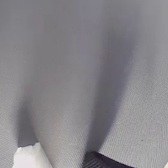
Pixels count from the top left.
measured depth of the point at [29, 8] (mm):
71
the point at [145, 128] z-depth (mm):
87
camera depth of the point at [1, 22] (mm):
69
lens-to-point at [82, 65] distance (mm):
77
